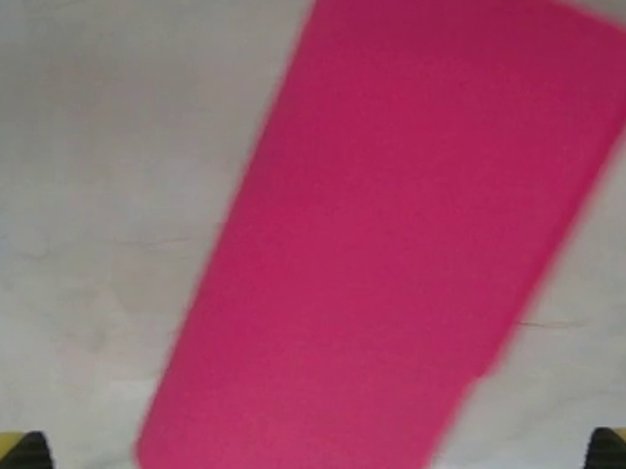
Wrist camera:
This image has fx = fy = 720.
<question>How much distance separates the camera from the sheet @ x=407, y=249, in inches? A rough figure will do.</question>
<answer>8 in.</answer>
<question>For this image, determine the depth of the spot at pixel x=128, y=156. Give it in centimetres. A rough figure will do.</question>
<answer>25 cm.</answer>
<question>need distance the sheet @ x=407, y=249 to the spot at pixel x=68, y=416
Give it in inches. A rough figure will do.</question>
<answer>6 in.</answer>
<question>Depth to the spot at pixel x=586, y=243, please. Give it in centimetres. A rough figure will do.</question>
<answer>18 cm.</answer>
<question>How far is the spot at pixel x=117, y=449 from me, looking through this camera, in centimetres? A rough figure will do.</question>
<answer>27 cm.</answer>
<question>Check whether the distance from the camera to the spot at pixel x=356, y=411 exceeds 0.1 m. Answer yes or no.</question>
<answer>Yes.</answer>
